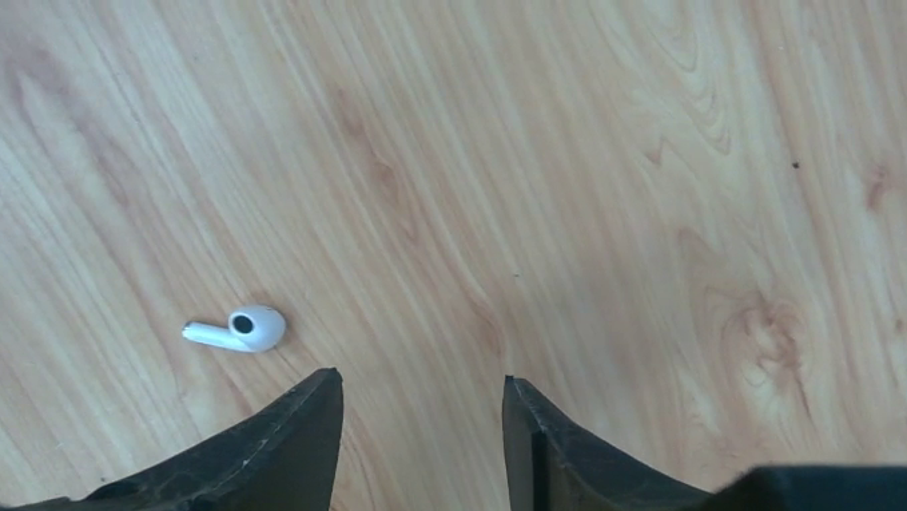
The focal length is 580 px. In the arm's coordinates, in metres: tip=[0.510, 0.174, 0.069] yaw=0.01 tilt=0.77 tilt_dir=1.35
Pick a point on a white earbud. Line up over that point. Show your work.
White earbud: pixel (254, 333)
Spot straight below the gripper: (397, 352)
Offset right in the image ≈ -0.046 m
Offset up in the image ≈ 0.010 m
Image right, in the arm's axes = (cos(yaw), sin(yaw)) = (cos(0.01), sin(0.01)) = (1.000, 0.010)
Image up, in the arm's axes = (-sin(yaw), cos(yaw)) = (-0.010, 1.000)
Move = offset right × image right + offset up × image up = -0.046 × (1.000, 0.010) + 0.010 × (-0.010, 1.000) = (-0.046, 0.010) m
Goal = tip + move = (0.510, 0.174) + (-0.046, 0.010) = (0.464, 0.184) m
Distance to move = √((-0.046)² + 0.010²) = 0.047 m
Lined up before moving (within 0.02 m)? 0.047 ≥ 0.02, so no
